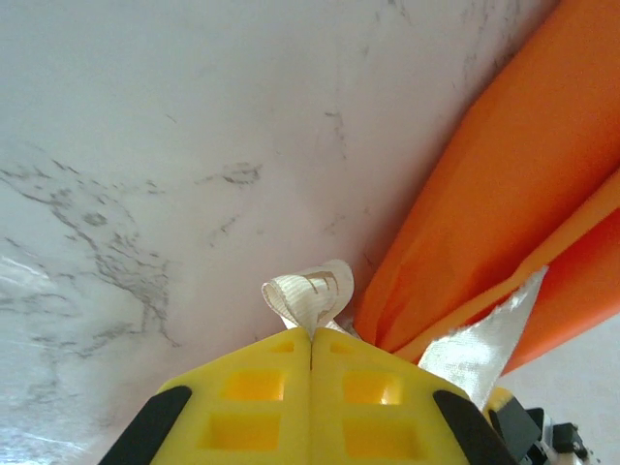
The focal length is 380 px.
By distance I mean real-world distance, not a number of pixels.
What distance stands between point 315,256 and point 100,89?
0.11 m

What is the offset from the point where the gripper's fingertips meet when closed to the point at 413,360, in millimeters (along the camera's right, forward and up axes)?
(46, 75, -29)

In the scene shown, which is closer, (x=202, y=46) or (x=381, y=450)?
(x=381, y=450)

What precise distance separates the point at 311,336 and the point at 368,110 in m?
0.09

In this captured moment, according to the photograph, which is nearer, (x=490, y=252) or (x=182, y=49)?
(x=182, y=49)

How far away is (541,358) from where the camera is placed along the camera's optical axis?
651 millimetres

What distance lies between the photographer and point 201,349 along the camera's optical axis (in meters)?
0.16

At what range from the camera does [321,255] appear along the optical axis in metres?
0.18

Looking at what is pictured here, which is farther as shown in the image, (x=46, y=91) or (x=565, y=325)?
(x=565, y=325)

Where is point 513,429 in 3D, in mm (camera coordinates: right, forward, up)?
(146, 267, -142)

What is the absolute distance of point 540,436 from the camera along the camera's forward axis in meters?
0.29

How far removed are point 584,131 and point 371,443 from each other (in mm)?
154

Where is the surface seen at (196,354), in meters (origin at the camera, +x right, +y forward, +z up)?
(-0.049, 0.164, -0.053)

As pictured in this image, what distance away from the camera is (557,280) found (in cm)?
16.5

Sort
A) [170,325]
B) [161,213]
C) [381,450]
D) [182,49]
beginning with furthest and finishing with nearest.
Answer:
[170,325], [161,213], [182,49], [381,450]

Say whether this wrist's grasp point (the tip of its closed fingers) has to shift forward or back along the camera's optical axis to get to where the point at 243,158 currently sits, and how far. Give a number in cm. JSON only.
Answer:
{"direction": "forward", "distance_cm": 2.3}

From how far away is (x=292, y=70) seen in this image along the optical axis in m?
0.11

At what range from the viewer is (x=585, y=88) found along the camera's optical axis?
14.8 cm

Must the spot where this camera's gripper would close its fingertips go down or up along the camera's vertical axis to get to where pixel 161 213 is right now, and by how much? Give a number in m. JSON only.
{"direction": "up", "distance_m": 0.035}

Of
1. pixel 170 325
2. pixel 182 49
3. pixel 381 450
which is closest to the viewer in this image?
pixel 381 450

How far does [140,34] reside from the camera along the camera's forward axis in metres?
0.08

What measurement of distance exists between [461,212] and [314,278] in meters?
0.09

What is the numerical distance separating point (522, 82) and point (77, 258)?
0.574 feet

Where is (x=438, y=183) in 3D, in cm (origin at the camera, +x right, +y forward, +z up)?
(5.8, 16.9, 2.1)

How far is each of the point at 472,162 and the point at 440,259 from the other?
0.142 ft

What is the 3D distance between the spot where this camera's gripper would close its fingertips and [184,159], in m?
0.06

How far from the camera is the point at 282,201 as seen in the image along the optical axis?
0.460ft
